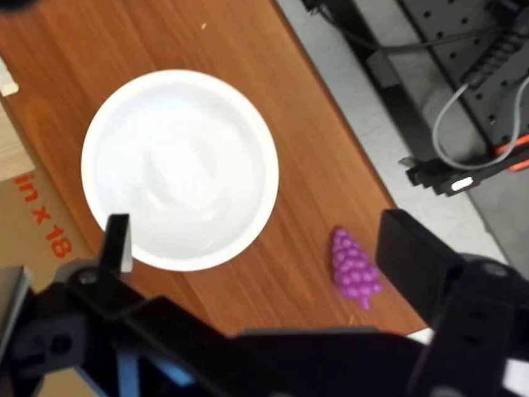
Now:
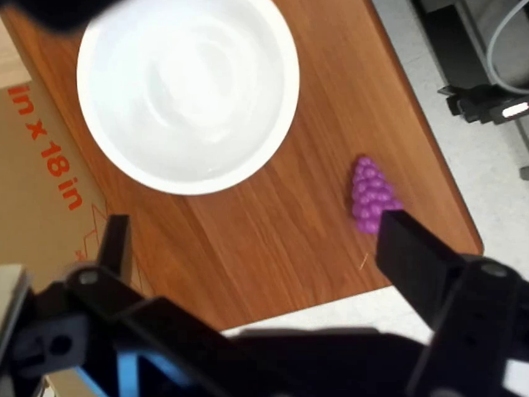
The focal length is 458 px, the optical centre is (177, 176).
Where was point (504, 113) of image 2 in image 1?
[453, 187]
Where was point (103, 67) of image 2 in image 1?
[104, 158]
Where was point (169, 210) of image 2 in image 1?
[168, 285]
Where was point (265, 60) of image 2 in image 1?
[247, 149]
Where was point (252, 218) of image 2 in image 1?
[244, 288]
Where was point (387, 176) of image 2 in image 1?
[361, 245]
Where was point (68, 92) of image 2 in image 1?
[70, 179]
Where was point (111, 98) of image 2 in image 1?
[112, 186]
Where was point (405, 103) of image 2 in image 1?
[370, 181]
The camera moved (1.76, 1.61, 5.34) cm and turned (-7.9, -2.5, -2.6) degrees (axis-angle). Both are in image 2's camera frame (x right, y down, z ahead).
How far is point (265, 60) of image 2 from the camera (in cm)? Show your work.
Same point in image 1: (247, 149)
Lens distortion: small
Without the rotation = (247, 149) rotated by (7.9, 2.5, 2.6) degrees = (272, 88)
Parallax in y = 88 - 60 = 28 px
Pixels from centre = 88 - 176 = -88 px
Depth = (focal length * move down - pixels from centre * move ahead) / parallax = (458 * 1.61 - (-88) * 5.34) / 28 = (737.38 - (-469.92)) / 28 = 1207.3 / 28 = 43.1 cm
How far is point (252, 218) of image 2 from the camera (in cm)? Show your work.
Same point in image 1: (244, 288)
Lens distortion: small
Without the rotation = (244, 288) rotated by (7.9, 2.5, 2.6) degrees = (259, 227)
Parallax in y = 227 - 218 = 9 px, too small to triangulate
Depth by eye ≈ 51.0 cm
